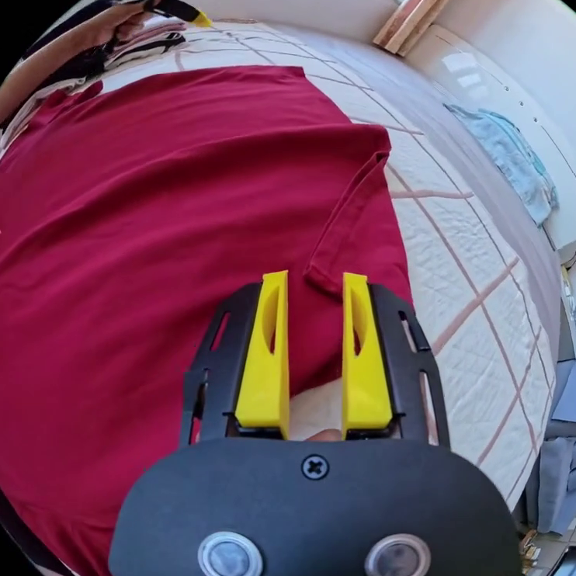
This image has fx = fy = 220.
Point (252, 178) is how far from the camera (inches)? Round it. 9 in
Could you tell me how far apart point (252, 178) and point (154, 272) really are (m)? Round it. 0.14 m
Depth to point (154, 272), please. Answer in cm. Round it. 17 cm
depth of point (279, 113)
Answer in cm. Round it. 29 cm
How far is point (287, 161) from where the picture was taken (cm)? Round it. 24 cm
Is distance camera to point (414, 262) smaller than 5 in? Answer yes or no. No
